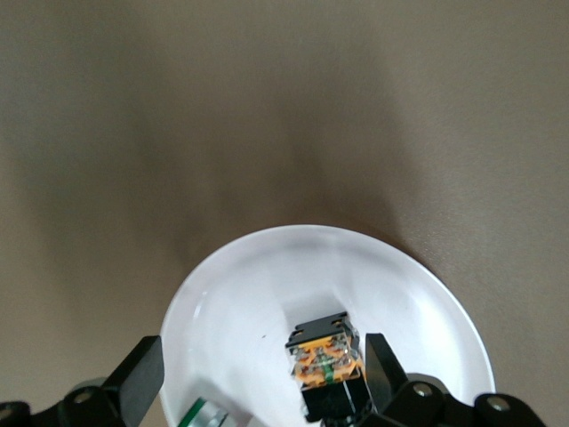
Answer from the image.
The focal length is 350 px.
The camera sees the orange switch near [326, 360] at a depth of 0.17 m.
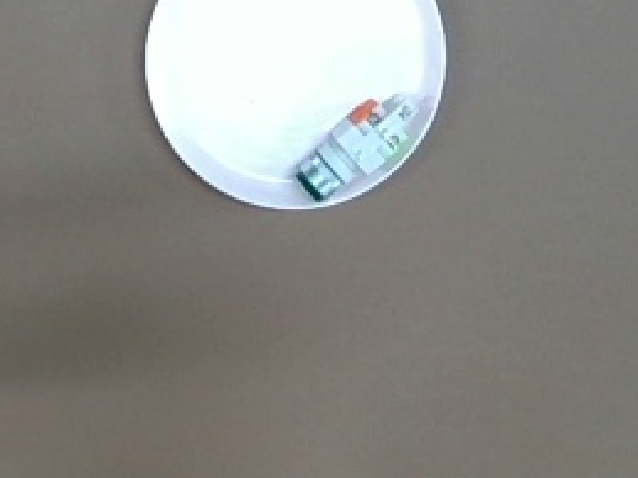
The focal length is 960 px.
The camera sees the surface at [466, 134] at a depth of 0.62 m.
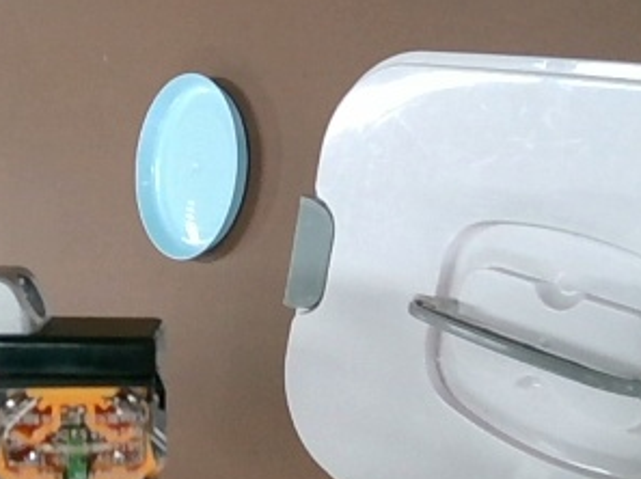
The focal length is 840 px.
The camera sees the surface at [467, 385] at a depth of 0.40 m.
